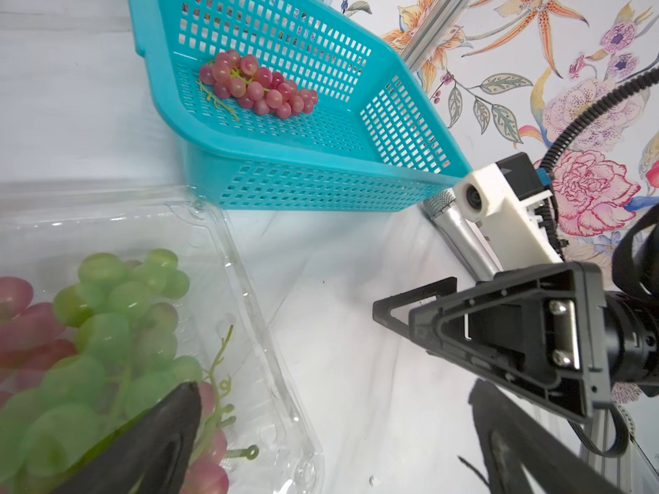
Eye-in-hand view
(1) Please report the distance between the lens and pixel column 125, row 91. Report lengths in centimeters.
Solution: The depth is 25.6 centimeters.
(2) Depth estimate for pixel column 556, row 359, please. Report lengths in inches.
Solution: Approximately 4.8 inches.
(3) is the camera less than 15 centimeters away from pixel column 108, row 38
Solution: no
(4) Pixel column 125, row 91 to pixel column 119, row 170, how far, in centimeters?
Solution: Best guess: 8.8 centimeters.
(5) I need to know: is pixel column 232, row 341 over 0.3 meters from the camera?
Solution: no
